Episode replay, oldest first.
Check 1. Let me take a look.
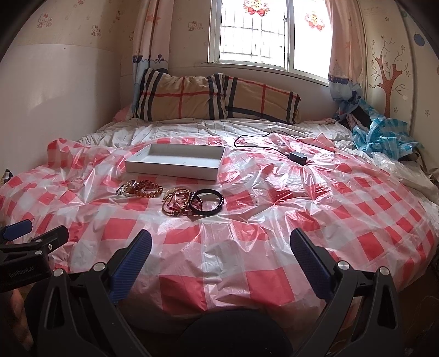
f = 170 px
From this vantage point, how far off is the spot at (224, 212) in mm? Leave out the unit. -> 336
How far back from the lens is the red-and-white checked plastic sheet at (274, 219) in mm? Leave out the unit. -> 298
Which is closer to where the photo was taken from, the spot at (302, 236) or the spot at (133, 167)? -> spot at (302, 236)
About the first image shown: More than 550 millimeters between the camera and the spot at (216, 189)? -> No.
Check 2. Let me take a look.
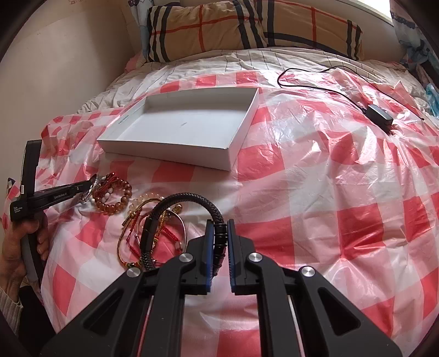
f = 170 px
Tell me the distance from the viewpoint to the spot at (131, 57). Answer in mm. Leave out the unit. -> 838
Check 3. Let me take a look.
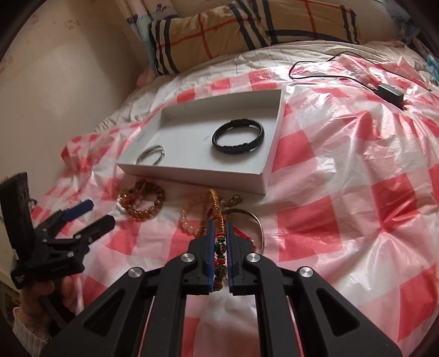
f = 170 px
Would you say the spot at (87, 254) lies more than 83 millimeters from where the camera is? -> Yes.
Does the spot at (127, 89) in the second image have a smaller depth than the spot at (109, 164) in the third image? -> No.
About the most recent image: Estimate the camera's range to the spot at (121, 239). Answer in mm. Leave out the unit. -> 200
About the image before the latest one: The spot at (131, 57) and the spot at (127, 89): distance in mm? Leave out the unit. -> 595
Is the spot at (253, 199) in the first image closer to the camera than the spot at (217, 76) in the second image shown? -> Yes.
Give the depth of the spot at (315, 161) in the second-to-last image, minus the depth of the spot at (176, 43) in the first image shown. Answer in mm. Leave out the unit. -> -795
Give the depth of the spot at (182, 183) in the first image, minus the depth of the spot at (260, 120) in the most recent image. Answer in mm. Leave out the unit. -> 167
